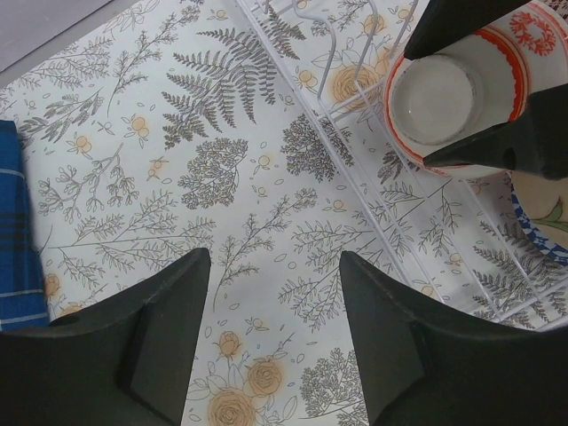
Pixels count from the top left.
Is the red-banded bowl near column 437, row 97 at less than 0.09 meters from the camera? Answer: Nope.
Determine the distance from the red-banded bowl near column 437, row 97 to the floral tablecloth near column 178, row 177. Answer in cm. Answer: 21.1 centimeters.
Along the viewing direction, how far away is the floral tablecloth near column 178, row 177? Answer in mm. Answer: 305 millimeters.
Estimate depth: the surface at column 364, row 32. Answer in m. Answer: 0.295 meters.
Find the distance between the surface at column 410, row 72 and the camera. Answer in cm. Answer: 19.6 centimeters.
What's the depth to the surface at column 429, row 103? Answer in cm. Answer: 19.5 centimeters.
